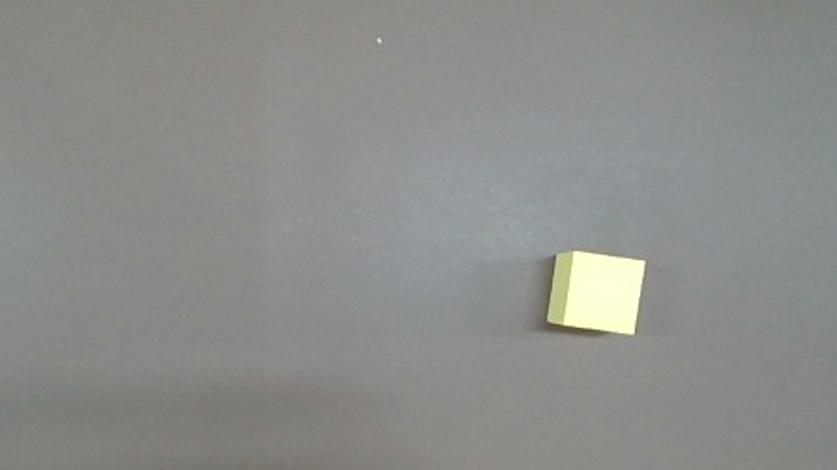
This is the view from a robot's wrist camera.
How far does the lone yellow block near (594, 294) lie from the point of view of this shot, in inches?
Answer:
23.3 inches
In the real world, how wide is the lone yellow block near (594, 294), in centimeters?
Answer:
7.3 centimeters
